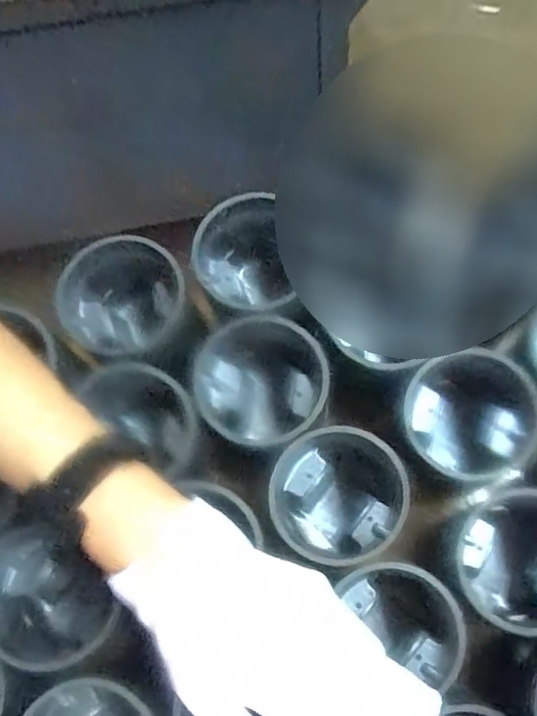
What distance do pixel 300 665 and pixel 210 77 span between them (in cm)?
100.3

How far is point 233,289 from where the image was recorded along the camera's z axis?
0.450 m

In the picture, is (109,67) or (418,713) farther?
(109,67)

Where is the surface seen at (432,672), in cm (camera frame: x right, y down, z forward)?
(10.6, 20.4, 31.1)

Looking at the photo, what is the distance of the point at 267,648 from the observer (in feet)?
0.915

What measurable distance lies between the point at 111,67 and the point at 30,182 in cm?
29.5

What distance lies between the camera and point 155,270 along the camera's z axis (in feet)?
1.518

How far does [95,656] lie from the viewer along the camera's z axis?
0.328 meters

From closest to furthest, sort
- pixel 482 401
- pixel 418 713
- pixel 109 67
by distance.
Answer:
1. pixel 418 713
2. pixel 482 401
3. pixel 109 67

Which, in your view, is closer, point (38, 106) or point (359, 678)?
point (359, 678)

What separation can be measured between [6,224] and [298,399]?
106.1 centimetres

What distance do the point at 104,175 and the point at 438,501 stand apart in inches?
38.44

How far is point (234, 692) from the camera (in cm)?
27.2

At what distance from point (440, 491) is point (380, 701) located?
18.9cm

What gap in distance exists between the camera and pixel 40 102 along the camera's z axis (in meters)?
1.094

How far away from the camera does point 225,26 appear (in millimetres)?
1017

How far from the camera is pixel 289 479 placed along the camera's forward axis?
37.3 cm

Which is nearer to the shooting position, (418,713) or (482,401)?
(418,713)

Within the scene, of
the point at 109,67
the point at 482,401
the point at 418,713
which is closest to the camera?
the point at 418,713

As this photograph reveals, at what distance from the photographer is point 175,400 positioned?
0.393 metres

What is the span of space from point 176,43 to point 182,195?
0.816ft

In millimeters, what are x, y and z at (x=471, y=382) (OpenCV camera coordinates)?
(155, 28, 410)

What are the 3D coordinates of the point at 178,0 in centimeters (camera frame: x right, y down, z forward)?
(-12.1, -49.8, 99.0)
